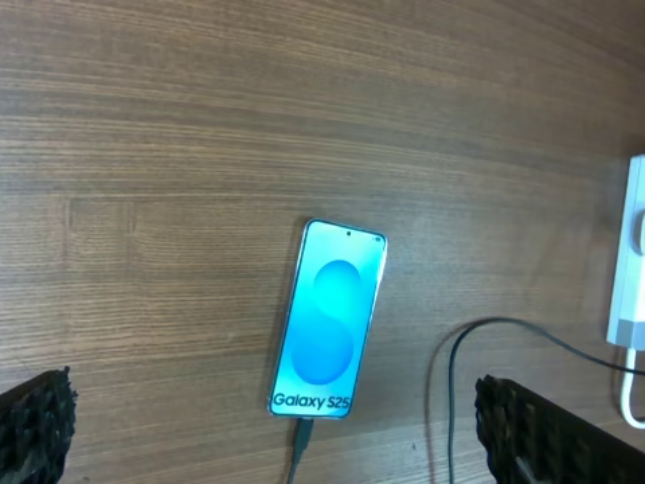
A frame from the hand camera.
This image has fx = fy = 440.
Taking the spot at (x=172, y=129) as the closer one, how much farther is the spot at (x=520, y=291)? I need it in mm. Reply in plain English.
About 159 mm further away.
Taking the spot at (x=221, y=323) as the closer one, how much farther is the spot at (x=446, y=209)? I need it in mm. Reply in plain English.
About 83 mm further away.
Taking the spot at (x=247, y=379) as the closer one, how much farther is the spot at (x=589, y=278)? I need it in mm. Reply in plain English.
About 166 mm further away.
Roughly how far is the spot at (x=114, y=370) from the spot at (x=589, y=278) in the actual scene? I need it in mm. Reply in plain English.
Close to 462 mm.
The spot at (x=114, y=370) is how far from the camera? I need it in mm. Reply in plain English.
That's 267 mm.
